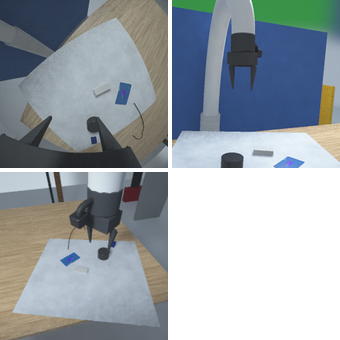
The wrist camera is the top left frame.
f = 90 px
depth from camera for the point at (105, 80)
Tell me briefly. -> Roughly 0.293 meters.
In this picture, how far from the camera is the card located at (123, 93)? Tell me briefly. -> That's 0.303 meters.
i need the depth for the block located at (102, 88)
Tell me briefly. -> The block located at (102, 88) sits about 0.283 meters away.
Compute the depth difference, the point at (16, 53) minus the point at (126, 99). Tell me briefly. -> Around 0.111 meters deeper.
